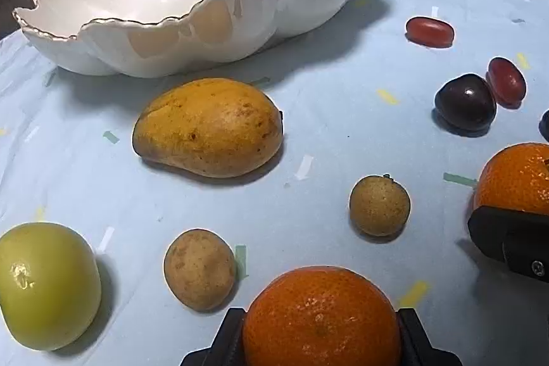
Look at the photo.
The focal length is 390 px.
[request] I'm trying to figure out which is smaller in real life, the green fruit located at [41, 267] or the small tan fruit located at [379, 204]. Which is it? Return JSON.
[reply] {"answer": "small tan fruit"}
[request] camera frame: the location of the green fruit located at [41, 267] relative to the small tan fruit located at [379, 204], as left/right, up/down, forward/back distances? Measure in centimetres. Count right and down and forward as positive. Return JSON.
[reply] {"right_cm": -11.3, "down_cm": 2.1, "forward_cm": -3.2}
